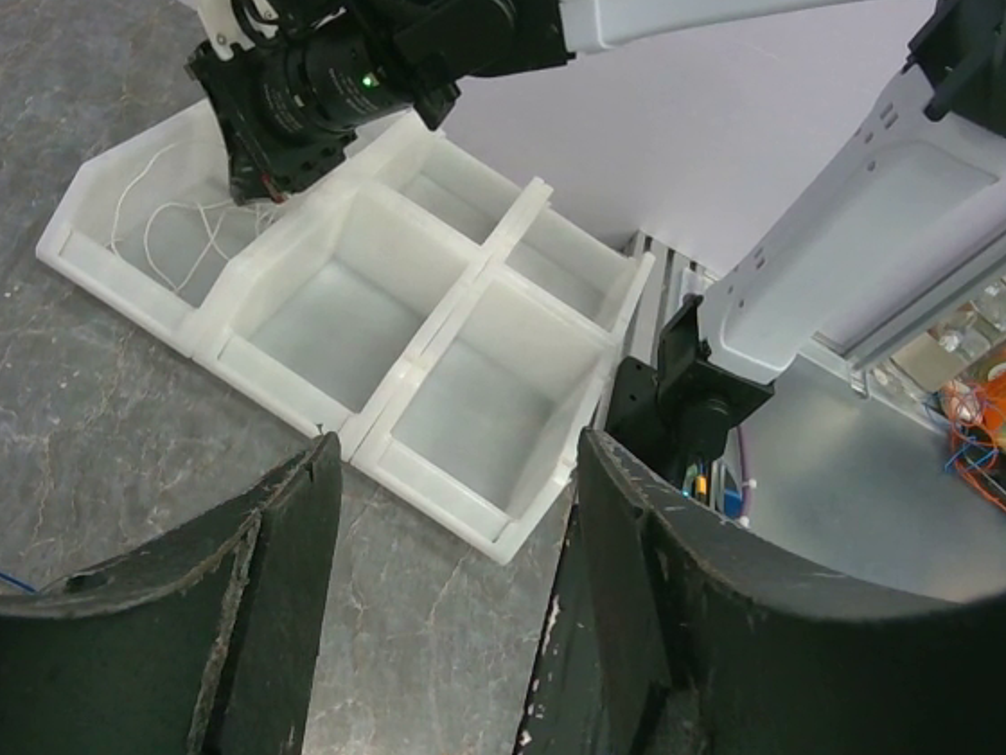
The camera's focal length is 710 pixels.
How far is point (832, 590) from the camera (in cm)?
6.8
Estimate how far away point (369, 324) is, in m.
0.56
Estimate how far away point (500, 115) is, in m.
0.75
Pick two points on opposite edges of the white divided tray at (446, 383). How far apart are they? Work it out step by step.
True size ≈ 35.9 cm
Edge pixels: (152, 129), (590, 418)
Size in pixels = sqrt((590 - 152)^2 + (418 - 129)^2) = 525 px
